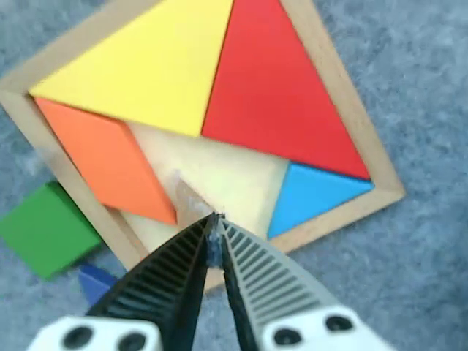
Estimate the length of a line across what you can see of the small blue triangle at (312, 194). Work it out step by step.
Actual size ≈ 2.3 cm
Opposite edges: (297, 164), (321, 213)
Size in pixels = √((321 - 297)² + (213 - 164)²) = 55 px
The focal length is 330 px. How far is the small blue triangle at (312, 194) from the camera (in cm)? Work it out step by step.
Distance from the camera = focal length × actual size / size in pixels = 330 × 2.3 / 55 = 13.8 cm
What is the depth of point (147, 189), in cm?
13.6
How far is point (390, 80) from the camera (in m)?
0.13
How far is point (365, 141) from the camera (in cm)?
12.6
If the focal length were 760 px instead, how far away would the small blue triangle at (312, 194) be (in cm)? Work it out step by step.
Distance from the camera = focal length × actual size / size in pixels = 760 × 2.3 / 55 = 31.8 cm
